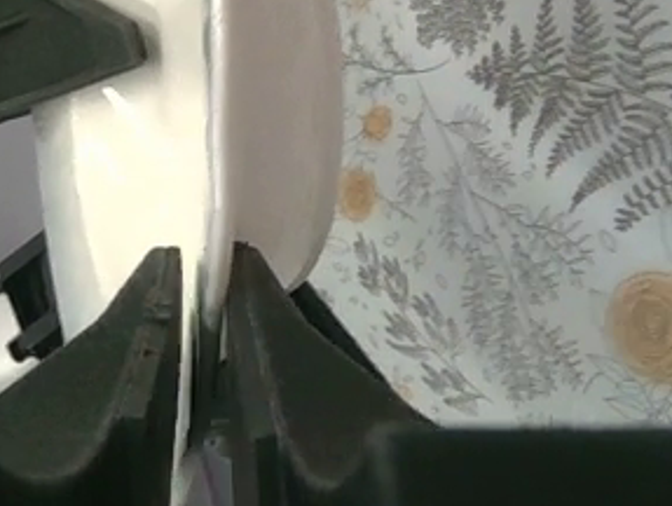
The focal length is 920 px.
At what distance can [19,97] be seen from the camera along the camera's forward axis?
24.4cm

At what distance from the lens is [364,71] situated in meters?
0.478

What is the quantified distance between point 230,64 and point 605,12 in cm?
27.4

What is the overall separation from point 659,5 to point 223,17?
266 mm

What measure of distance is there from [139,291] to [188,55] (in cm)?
11.8

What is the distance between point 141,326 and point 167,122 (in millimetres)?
133

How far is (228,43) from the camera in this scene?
0.129 meters

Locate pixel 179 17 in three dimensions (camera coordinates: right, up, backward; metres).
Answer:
(-0.039, 0.059, -0.225)

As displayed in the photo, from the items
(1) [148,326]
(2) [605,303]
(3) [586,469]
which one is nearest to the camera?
(3) [586,469]

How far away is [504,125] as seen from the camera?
0.407 meters

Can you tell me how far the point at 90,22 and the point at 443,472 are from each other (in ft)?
0.695

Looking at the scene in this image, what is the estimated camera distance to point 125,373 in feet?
0.311

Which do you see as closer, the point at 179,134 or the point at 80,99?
the point at 179,134

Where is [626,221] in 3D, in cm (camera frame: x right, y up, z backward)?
(10.8, 1.3, -36.4)

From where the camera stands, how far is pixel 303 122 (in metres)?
0.157

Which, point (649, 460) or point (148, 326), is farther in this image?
point (148, 326)

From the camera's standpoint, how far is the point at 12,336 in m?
0.449

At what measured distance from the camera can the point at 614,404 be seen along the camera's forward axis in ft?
1.215

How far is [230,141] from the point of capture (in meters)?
0.131

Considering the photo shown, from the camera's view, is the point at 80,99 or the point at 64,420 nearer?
the point at 64,420

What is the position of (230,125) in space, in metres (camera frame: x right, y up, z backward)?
(-0.015, 0.018, -0.130)

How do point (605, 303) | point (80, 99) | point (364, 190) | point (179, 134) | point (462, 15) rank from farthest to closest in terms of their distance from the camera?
point (364, 190) > point (462, 15) > point (605, 303) > point (80, 99) > point (179, 134)
